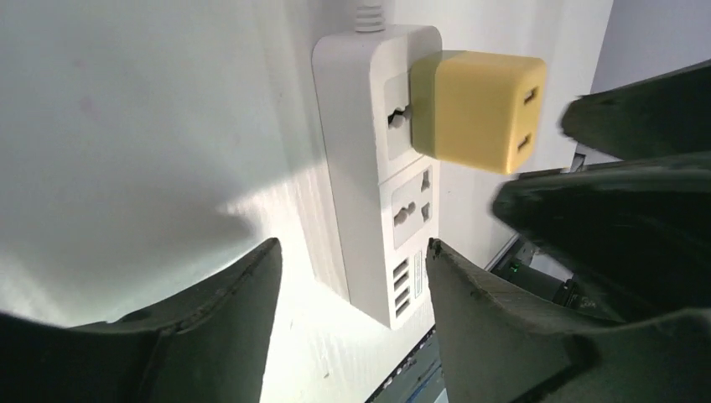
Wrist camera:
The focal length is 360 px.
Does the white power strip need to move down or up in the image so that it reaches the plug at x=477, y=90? up
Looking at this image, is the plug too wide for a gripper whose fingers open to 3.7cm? yep
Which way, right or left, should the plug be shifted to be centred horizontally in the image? left
